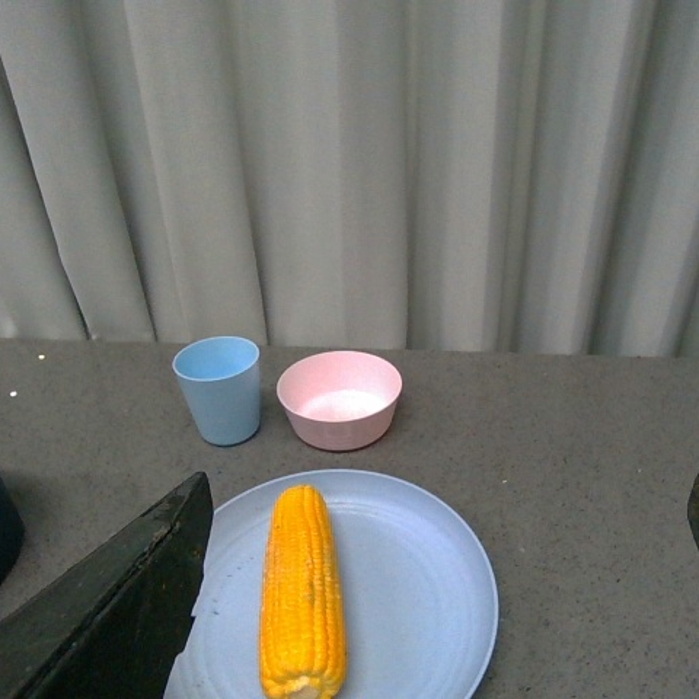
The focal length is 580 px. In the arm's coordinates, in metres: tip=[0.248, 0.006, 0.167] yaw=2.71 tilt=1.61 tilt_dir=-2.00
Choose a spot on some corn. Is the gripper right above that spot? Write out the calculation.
Corn: at (300, 640)
Where the gripper would land: below the picture
Gap right in the picture: about -0.065 m
Gap up in the picture: about 0.135 m
Picture right, in the arm's axes = (cos(yaw), sin(yaw)) = (cos(2.71), sin(2.71)) = (-0.908, 0.418)
Picture up, in the arm's axes = (-sin(yaw), cos(yaw)) = (-0.418, -0.908)
Move = gap right * picture right + gap up * picture up = -0.065 * (-0.908, 0.418) + 0.135 * (-0.418, -0.908) = (0.003, -0.150) m
New position = tip + move = (0.248, 0.006) + (0.003, -0.150) = (0.251, -0.144) m
Length of the move = sqrt(0.003^2 + (-0.150)^2) = 0.150 m
Lined up (within 0.02 m)? 0.150 >= 0.02, so no
